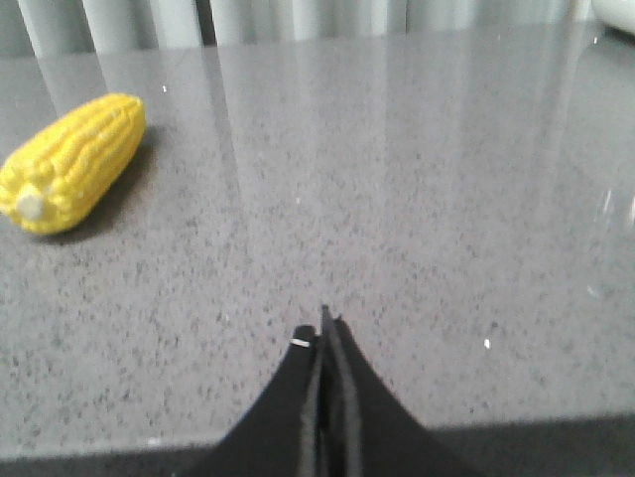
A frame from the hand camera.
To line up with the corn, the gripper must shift left.
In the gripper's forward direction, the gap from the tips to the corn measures 15.8 cm.
